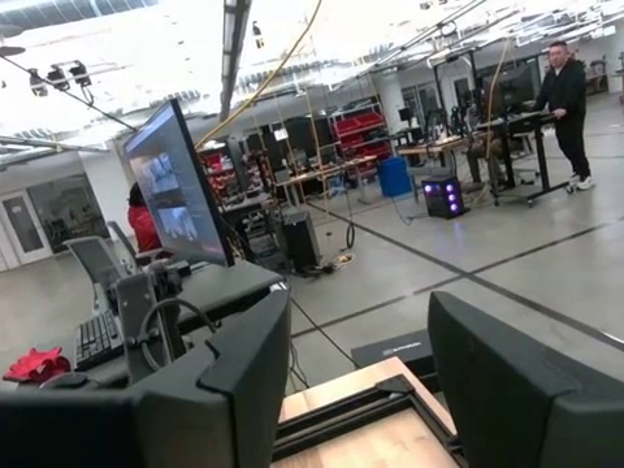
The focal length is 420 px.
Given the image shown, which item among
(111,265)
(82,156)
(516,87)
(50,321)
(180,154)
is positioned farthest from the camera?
(82,156)

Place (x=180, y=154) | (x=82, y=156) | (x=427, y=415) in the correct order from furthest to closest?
1. (x=82, y=156)
2. (x=180, y=154)
3. (x=427, y=415)

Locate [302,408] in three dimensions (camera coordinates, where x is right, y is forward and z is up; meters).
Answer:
(-0.020, 0.862, -0.358)

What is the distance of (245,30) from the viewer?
3.329 meters

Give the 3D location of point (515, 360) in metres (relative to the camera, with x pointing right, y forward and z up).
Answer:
(0.033, 0.067, -0.020)

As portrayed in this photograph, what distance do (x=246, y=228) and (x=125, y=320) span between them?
422.4cm

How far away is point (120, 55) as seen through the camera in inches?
179.22

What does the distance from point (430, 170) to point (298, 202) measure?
1722mm

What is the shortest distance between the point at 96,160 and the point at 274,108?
2150 mm

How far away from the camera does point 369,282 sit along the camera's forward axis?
3724mm

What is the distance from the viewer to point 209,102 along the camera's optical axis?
16.327ft

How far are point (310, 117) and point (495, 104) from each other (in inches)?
83.23

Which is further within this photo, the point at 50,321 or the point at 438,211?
the point at 438,211

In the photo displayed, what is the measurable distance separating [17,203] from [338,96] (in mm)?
3937

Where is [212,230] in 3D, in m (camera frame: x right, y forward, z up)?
(-0.247, 1.058, 0.008)

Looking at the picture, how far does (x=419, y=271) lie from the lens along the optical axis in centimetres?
368.0

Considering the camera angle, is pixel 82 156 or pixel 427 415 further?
pixel 82 156

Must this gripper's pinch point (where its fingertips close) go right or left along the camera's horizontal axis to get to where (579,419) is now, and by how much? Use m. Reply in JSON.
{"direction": "right", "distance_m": 0.021}

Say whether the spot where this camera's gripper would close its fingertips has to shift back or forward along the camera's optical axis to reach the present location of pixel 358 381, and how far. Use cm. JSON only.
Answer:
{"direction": "forward", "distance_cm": 78.5}

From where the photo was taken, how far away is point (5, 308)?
4.523 meters

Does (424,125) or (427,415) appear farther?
(424,125)

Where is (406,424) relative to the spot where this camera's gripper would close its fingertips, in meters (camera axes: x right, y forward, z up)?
(0.153, 0.626, -0.316)

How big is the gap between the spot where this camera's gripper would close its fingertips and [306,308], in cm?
350.0

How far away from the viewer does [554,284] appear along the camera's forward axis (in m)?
2.827

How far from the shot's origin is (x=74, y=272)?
16.645 feet

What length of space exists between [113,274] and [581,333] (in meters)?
3.024

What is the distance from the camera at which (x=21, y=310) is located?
4.403m
